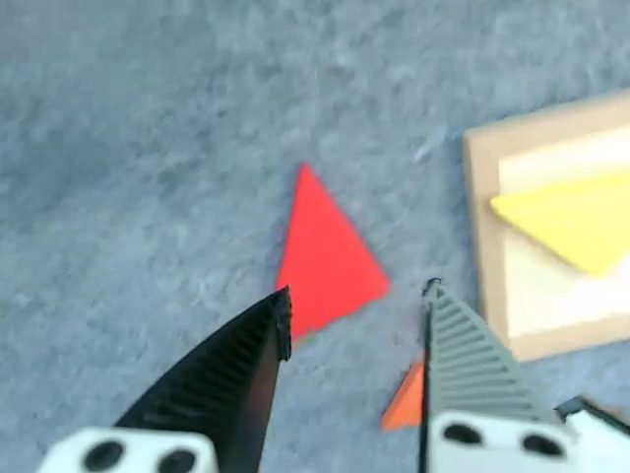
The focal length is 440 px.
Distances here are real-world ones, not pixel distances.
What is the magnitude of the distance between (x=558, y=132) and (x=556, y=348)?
0.108 m

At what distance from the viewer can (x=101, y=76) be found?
14.8 cm

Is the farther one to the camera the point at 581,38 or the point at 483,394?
the point at 581,38

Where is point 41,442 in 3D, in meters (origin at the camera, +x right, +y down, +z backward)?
(-0.145, 0.109, -0.237)

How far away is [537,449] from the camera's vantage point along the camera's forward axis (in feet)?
0.238

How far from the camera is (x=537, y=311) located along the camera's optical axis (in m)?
0.206

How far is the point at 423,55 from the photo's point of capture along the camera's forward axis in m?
0.150

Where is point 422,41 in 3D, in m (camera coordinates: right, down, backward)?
(0.036, -0.065, -0.148)

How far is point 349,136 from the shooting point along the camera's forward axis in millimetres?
163

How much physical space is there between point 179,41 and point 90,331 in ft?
0.437

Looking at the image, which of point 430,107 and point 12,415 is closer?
point 430,107

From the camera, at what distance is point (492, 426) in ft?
0.248

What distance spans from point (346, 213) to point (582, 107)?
9.2 cm

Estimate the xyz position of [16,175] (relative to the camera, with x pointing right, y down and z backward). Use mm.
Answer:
(-110, -23, -164)

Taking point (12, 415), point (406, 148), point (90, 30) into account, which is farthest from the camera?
point (12, 415)

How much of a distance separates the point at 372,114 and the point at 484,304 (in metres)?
0.100

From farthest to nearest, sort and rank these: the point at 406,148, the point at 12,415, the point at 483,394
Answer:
1. the point at 12,415
2. the point at 406,148
3. the point at 483,394

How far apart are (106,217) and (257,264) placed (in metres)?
0.062

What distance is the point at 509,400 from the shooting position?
8.2cm

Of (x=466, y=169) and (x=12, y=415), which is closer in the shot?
(x=466, y=169)

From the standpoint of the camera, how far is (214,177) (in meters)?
0.168

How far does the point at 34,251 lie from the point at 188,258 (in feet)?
0.200

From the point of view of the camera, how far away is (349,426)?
0.798 ft
